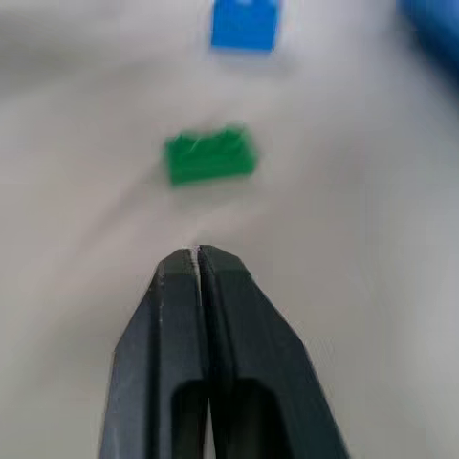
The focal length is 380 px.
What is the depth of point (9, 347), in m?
0.106
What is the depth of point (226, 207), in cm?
13.0
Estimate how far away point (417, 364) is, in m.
0.098
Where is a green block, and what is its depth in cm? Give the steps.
Position in the image: (209, 156)
Opposite edges: (166, 161), (254, 147)
Size in the image = sqrt((254 - 166)^2 + (161 - 147)^2) = 89 px
Physical size ≈ 3.2 cm
Depth = focal length * physical size / size in the image = 380 * 3.2 / 89 = 13.7 cm
